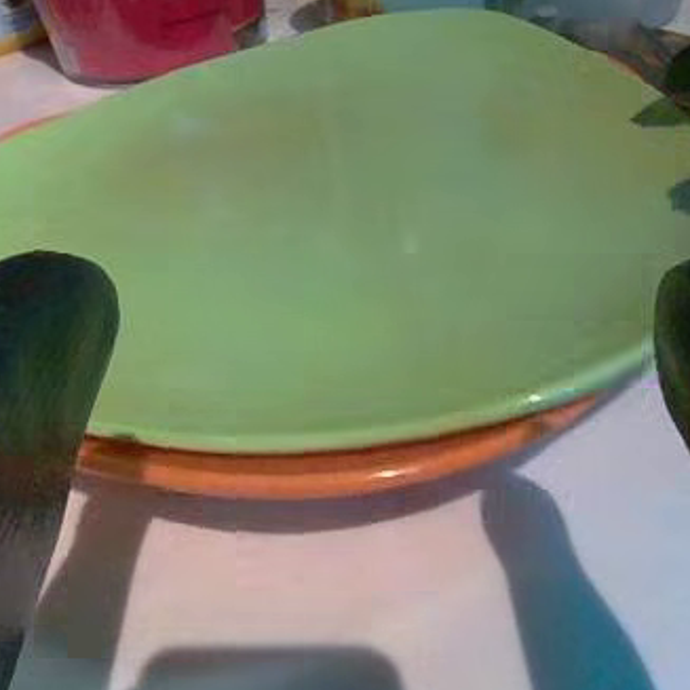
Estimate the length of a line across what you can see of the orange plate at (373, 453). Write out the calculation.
Actual span ≈ 7.6 cm
Opposite edges: (103, 476), (538, 440)
Apparent span = √((538 - 103)² + (476 - 440)²) = 436 px
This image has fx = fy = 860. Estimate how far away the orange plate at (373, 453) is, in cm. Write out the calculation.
Distance from the camera = focal length × actual span / apparent span = 860 × 7.6 / 436 = 15.0 cm
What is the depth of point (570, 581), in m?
0.142
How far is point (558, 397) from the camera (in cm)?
14.7
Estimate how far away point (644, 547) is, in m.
0.146
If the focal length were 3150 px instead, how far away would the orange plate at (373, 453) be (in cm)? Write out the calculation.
Distance from the camera = focal length × actual span / apparent span = 3150 × 7.6 / 436 = 54.9 cm
